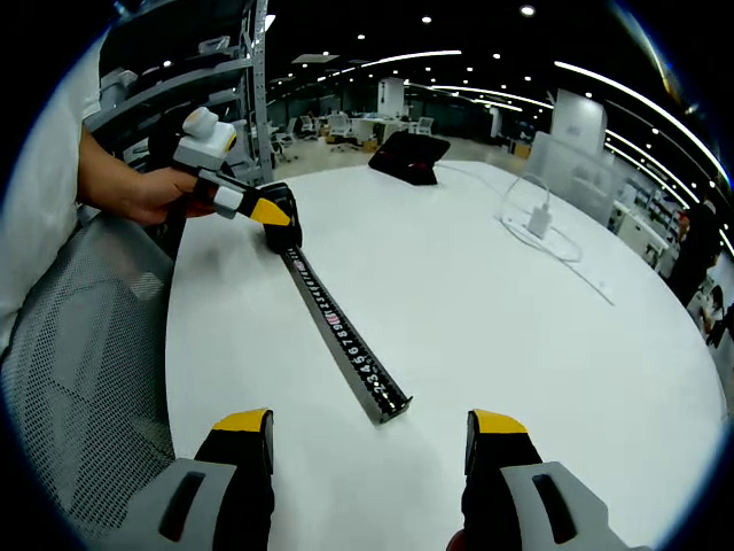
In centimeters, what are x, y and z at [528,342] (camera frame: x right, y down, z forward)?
(16.7, 5.2, 21.3)

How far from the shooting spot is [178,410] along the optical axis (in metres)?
0.145

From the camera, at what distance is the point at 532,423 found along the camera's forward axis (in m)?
0.151

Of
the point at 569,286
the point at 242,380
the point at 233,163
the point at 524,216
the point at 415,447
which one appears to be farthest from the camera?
the point at 233,163

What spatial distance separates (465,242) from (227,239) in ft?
1.262

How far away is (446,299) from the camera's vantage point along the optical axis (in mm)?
257

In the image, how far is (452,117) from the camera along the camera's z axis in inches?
174.87

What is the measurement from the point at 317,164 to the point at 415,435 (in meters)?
3.646

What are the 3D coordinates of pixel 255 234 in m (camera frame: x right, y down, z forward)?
(-0.187, -0.095, 0.357)

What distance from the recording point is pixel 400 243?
33.6 centimetres

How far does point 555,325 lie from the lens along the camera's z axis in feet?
0.753

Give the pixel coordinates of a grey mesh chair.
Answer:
(93,380)

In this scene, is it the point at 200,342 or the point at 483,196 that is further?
the point at 483,196

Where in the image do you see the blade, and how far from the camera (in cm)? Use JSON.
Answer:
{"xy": [338, 331], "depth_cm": 21.0}

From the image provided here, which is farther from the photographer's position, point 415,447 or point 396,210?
point 396,210

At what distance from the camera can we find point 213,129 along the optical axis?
0.195m

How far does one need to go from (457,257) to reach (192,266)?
39.1 cm

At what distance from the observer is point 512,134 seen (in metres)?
3.994

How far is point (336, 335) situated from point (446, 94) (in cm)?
642.8
